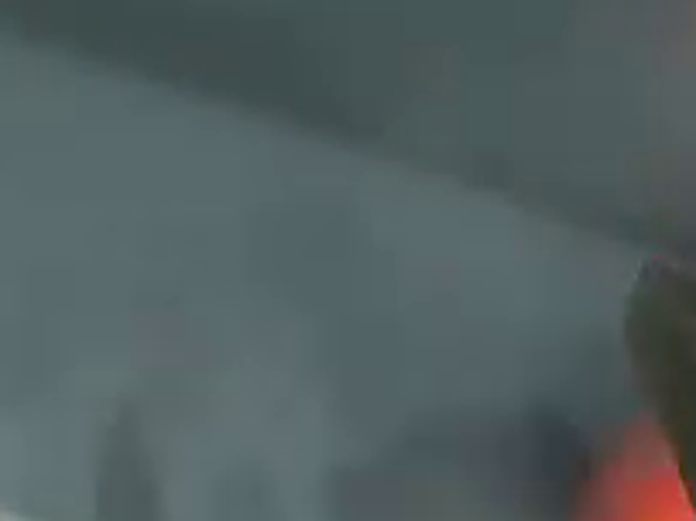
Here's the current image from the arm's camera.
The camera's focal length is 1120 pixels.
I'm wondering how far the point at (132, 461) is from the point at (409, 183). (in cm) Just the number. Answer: 11.5
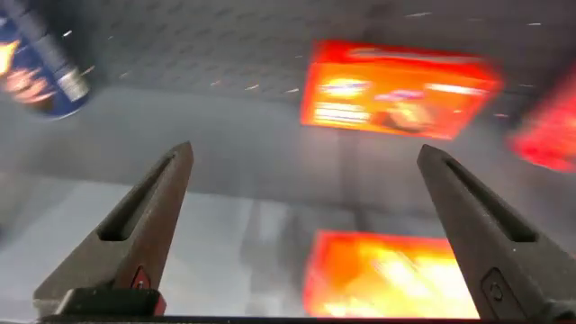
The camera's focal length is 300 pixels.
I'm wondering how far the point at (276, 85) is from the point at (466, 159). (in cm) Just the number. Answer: 28.1
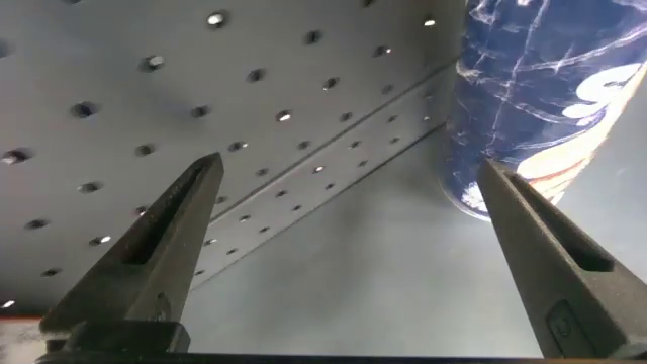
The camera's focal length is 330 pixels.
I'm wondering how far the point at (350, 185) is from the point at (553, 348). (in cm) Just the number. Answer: 14.4
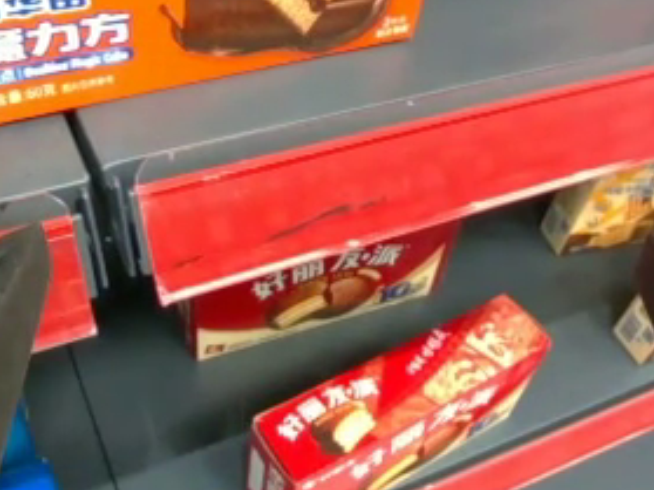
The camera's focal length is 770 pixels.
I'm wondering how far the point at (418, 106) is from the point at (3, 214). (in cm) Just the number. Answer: 14.5
